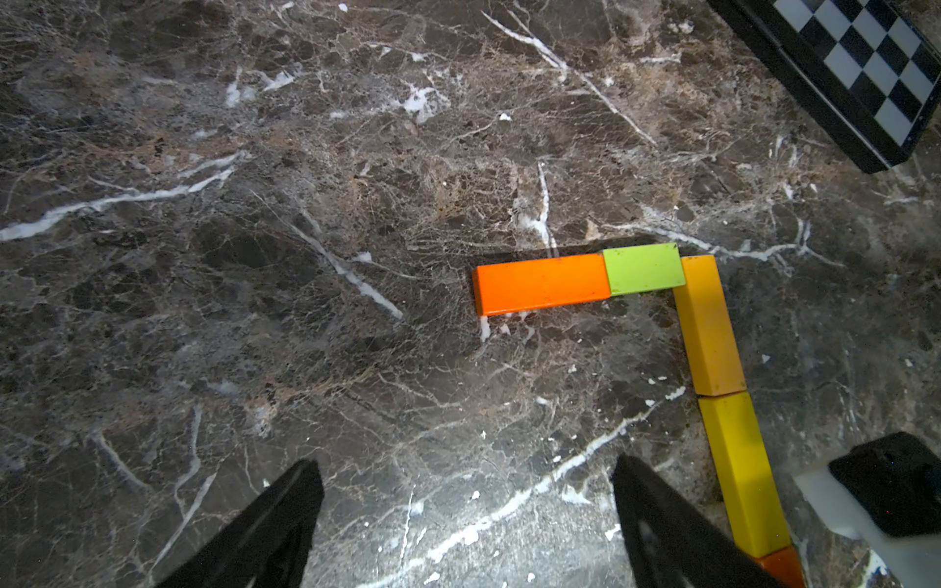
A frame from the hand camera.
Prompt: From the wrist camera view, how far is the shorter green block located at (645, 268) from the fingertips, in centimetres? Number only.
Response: 19.2

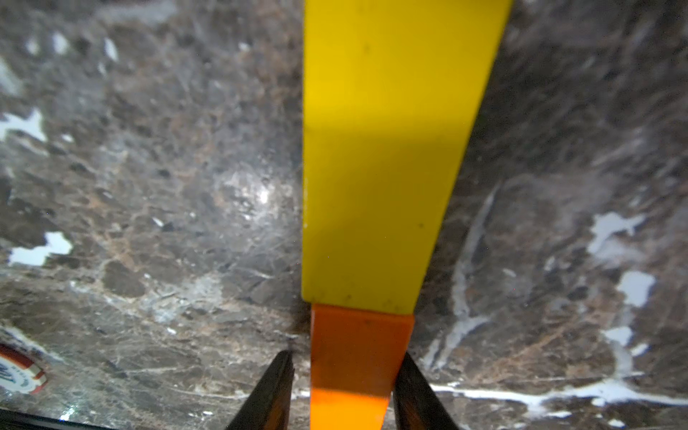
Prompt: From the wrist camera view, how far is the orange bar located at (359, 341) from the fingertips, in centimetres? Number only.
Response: 3.1

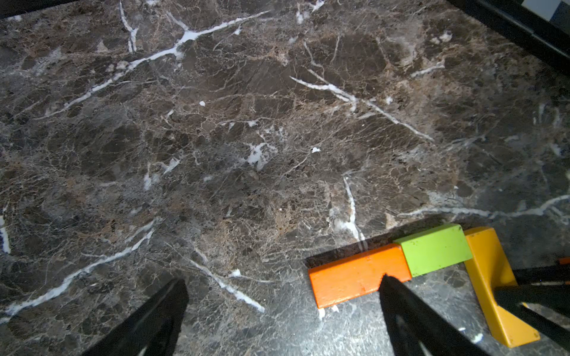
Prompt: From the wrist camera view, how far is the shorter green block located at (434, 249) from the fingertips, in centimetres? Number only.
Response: 16.8

